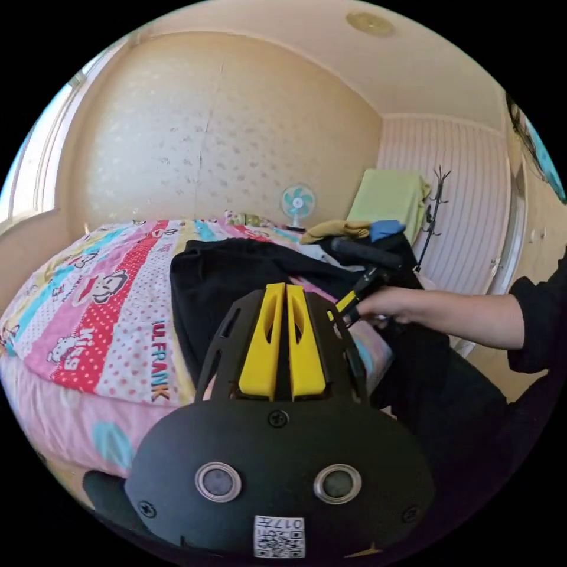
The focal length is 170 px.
What's the extra depth of the spot at pixel (324,161) beyond the spot at pixel (189,375)? Report lengths in feet.
About 5.1 feet further away.
Tell me the distance from the camera to the spot at pixel (232,210). Report lengths in feet.
Looks like 5.2 feet.
Is the spot at pixel (423,260) in excess of 3 feet from the lens?
yes
Based on this photo, what's the distance between the spot at pixel (352,155) and the spot at pixel (232,210)? Report lengths in feet.
Best guess: 6.3 feet.
Is the spot at pixel (352,155) less than 14 feet from the camera?
yes
Taking depth into account, what's the distance between the spot at pixel (423,260) and the spot at pixel (189,375)? Report lengths in feet.
The distance is about 8.4 feet.
